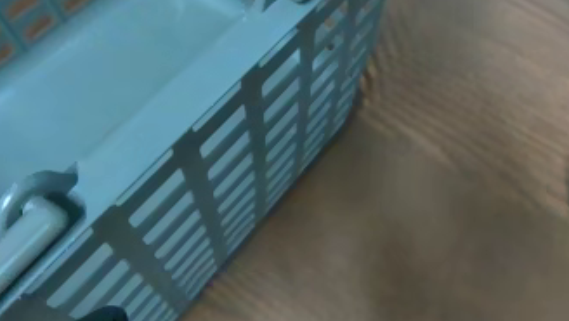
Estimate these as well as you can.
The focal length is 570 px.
measured depth of point [85, 94]: 18.7 in.
front-most of point [295, 313], point [163, 219]: Point [163, 219].
farthest of point [193, 294] and point [262, 124]: Point [193, 294].
depth of point [276, 160]: 13.3 in.
point [163, 219] / point [262, 124] distance: 2.4 in.
point [254, 61] depth (from camera): 7.0 in.
